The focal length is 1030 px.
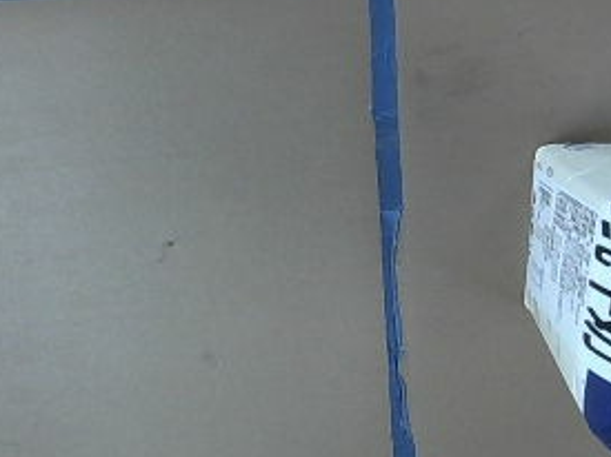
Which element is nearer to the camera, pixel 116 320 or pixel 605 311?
pixel 605 311

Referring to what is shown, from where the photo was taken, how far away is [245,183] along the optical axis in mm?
424

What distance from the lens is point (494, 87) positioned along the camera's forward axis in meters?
0.408

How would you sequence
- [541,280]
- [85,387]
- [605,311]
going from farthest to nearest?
[85,387] > [541,280] > [605,311]

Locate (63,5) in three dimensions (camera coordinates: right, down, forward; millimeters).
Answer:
(-95, -88, 408)

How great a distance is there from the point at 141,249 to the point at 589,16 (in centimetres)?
20.7

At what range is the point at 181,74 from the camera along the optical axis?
41.3cm

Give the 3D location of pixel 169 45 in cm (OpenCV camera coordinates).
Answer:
(-5.4, -7.3, 41.0)

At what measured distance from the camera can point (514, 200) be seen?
0.421 m

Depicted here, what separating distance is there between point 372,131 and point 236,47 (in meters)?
0.064

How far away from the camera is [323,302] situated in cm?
43.7

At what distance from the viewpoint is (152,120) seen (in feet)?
1.374

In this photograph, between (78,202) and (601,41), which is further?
(78,202)

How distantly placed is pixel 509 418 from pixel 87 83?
228 millimetres

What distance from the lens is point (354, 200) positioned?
0.424 metres

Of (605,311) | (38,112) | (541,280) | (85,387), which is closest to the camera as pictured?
(605,311)

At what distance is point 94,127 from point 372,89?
0.113m

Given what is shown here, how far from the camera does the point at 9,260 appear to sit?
17.26 inches

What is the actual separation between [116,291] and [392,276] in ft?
0.379

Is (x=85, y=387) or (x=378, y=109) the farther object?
(x=85, y=387)

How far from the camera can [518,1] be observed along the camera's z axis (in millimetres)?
398

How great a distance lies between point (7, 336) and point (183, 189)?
99 millimetres

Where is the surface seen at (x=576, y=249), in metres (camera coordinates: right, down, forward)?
(0.091, 0.007, 0.341)
